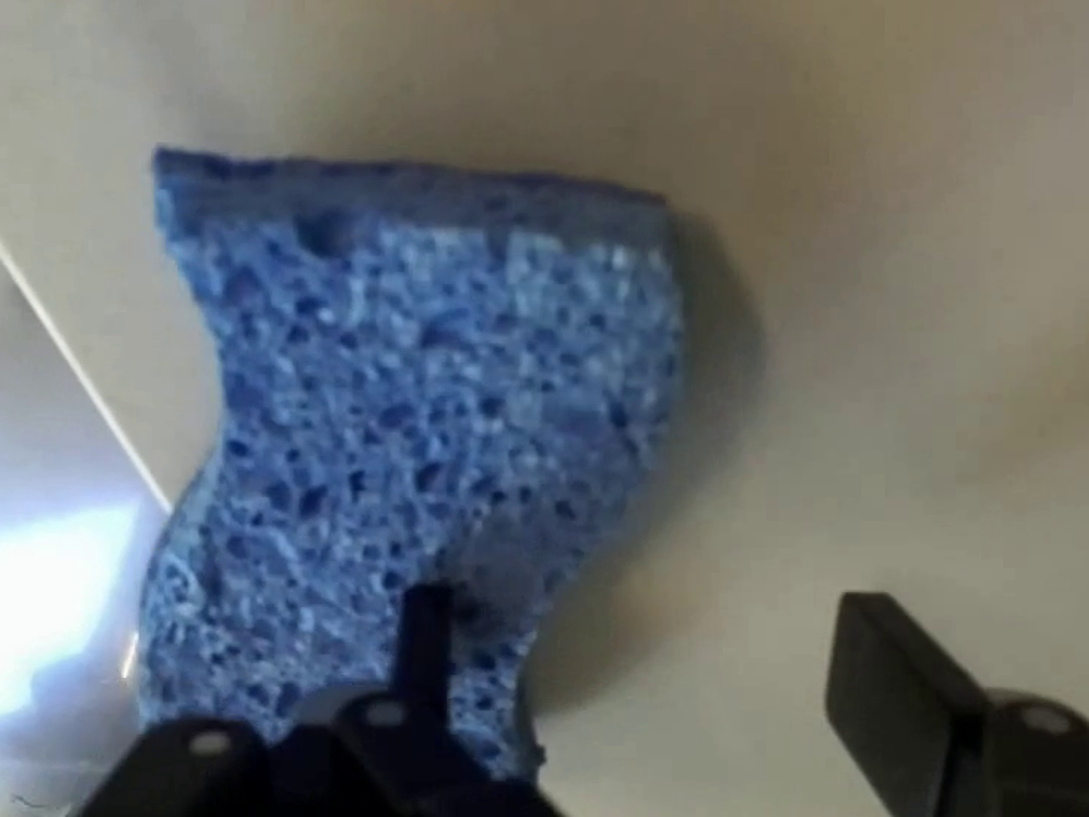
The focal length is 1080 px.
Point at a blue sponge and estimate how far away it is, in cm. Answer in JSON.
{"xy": [444, 320], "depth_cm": 13.9}
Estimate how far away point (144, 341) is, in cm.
15.6
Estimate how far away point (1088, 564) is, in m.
0.187
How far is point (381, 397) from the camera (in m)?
0.147
